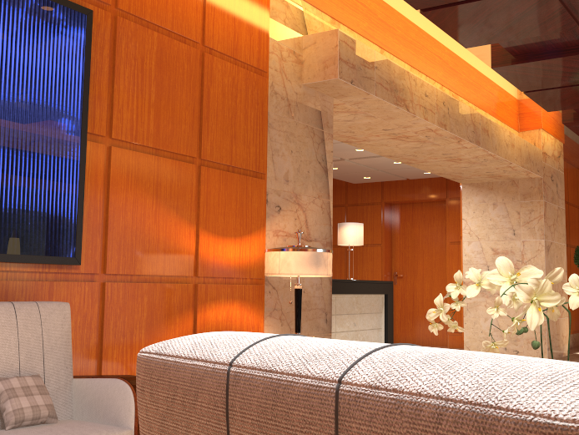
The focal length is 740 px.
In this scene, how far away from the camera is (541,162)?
11.1 metres

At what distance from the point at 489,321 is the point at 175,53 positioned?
315 inches

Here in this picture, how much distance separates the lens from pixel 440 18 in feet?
20.1

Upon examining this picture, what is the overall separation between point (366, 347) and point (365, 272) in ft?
44.9

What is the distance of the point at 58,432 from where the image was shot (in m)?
3.25

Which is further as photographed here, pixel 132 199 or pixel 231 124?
pixel 231 124

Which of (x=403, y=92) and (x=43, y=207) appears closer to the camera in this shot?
(x=43, y=207)

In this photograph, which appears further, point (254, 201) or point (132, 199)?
point (254, 201)

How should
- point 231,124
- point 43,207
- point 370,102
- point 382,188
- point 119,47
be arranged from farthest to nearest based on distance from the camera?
1. point 382,188
2. point 370,102
3. point 231,124
4. point 119,47
5. point 43,207

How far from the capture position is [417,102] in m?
7.35

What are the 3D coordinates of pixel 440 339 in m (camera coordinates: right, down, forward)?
(2.78, 2.24, 13.58)

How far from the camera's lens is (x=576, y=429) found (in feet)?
1.26

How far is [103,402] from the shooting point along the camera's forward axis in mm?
3589

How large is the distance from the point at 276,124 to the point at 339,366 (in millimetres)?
5424

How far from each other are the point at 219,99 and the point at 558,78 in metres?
4.28

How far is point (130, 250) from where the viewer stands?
449cm

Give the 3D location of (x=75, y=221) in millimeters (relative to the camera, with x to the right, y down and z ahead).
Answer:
(-1170, 22, 4098)

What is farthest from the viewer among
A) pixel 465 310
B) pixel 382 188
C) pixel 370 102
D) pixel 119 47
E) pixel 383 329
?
pixel 382 188

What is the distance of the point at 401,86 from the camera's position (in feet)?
23.1

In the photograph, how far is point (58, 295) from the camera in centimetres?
405

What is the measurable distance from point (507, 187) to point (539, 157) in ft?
2.29

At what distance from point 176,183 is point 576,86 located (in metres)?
5.23

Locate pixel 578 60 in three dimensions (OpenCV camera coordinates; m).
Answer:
(2.85, -1.55, 7.16)
